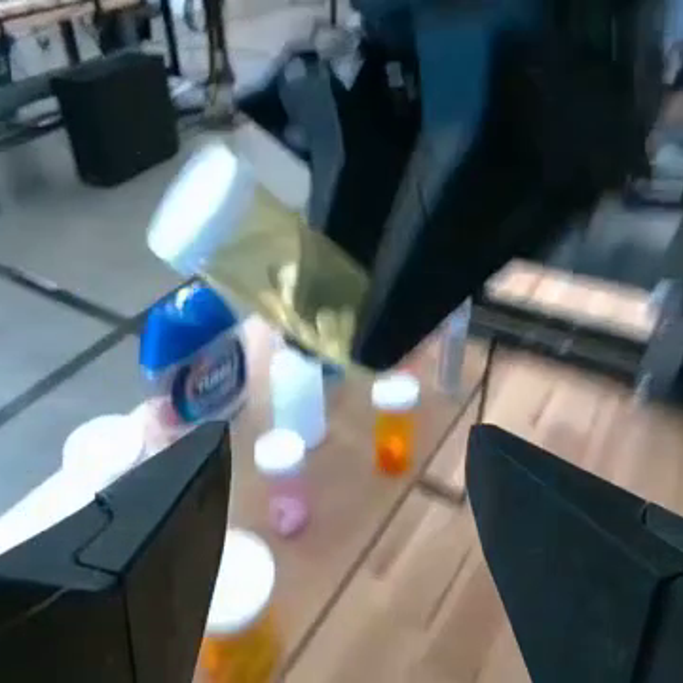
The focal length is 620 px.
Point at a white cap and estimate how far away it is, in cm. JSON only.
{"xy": [243, 590], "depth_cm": 25.2}
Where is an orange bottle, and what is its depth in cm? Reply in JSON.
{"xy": [395, 399], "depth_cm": 34.8}
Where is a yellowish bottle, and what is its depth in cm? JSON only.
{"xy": [230, 238], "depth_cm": 13.4}
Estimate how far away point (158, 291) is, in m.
2.50
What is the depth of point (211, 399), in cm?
40.2
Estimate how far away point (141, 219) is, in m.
3.04
